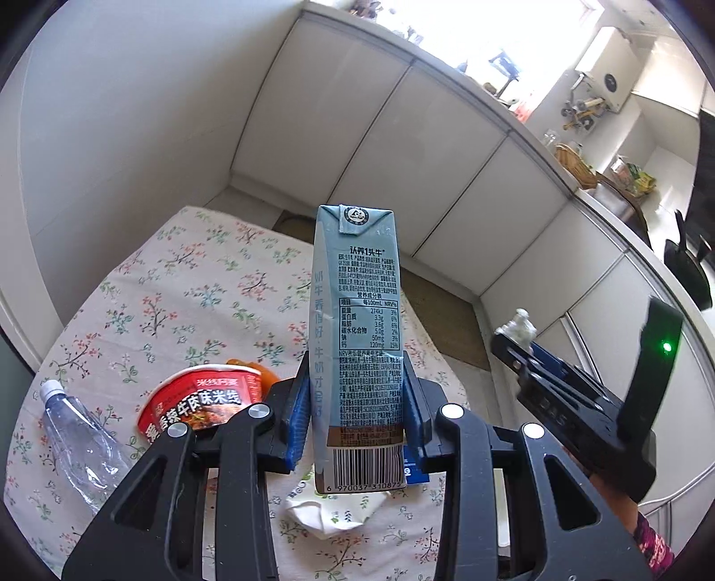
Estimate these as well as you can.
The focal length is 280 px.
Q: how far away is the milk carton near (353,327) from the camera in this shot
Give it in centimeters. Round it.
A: 10
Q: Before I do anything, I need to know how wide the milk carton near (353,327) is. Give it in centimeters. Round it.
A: 3
